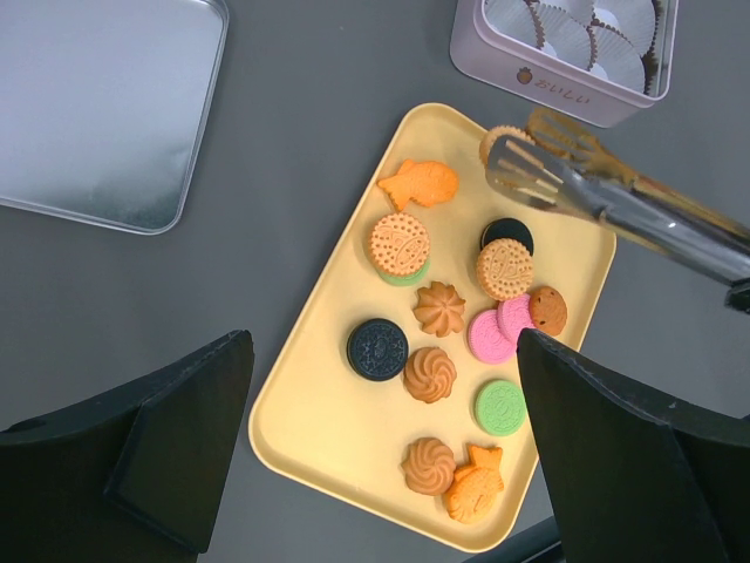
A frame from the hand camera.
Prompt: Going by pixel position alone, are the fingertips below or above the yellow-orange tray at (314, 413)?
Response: Above

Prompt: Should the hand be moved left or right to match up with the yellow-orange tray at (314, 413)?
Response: Left

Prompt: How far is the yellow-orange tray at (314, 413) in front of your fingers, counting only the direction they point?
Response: 5.6 cm

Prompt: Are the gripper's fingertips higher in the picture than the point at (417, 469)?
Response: Yes

